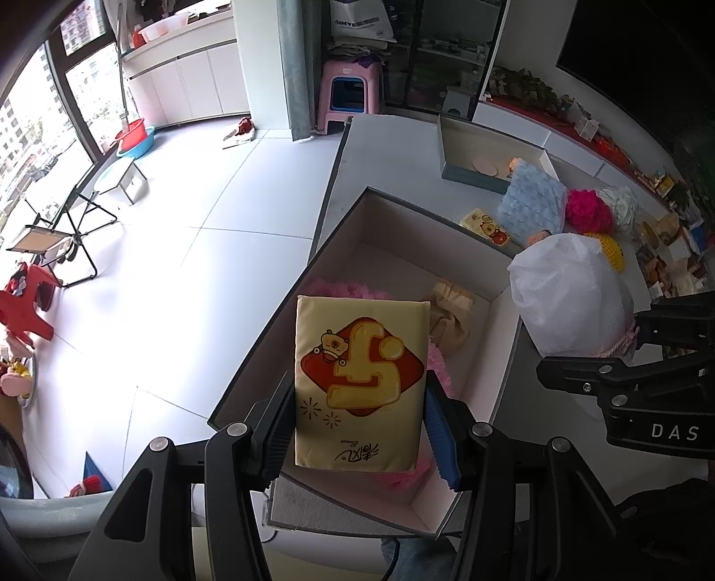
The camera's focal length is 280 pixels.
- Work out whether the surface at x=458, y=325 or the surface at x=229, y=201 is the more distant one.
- the surface at x=229, y=201
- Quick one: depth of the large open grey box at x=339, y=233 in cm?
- ~26.6 cm
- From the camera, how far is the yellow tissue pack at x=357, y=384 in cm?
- ~10.1 cm
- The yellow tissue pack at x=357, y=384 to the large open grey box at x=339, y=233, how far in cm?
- ~19.5 cm
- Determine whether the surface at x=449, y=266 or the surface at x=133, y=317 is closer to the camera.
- the surface at x=449, y=266
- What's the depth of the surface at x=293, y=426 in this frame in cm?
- ~9.7 cm
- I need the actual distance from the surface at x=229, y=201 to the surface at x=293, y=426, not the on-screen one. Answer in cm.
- ~129.6 cm
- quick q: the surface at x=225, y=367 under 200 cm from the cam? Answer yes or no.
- yes
